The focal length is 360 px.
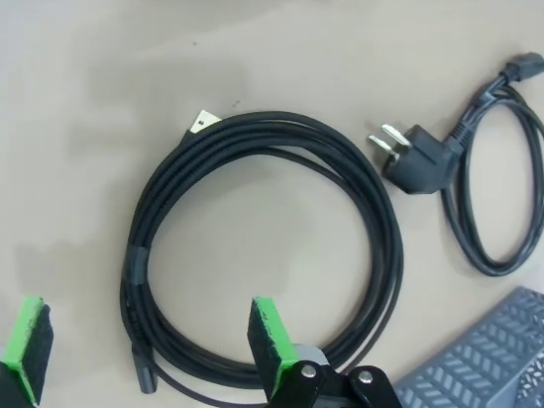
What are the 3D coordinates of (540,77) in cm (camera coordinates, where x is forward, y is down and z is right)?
(24.7, -11.5, 24.6)

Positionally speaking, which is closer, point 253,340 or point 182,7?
point 253,340

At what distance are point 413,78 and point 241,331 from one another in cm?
19.2

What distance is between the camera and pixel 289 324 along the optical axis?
0.711 feet

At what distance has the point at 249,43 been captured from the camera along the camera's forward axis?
0.579 ft

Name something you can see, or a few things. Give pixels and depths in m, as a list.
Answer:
- round plug (422, 163): 0.182 m

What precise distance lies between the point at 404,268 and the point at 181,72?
0.189 m

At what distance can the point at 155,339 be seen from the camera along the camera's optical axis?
6.83 inches

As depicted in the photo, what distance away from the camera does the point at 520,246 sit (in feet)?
0.902

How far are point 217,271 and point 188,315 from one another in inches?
1.25

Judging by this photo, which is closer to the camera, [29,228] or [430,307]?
[29,228]

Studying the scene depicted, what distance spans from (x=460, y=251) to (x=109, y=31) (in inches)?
10.85

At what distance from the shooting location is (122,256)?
18.0 centimetres

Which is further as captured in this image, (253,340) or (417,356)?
(417,356)

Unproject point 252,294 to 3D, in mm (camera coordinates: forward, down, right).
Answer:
(205, 53, -11)

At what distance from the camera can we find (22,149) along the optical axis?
153 mm

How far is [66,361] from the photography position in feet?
0.593

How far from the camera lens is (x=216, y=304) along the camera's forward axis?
0.657 feet
